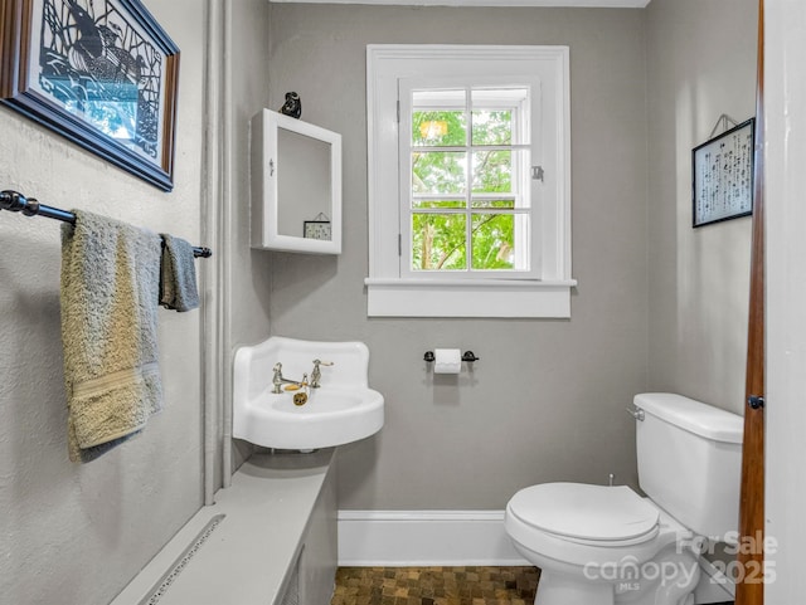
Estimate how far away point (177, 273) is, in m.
0.92
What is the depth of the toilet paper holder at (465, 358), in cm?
188.2
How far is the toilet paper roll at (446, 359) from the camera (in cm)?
183.4
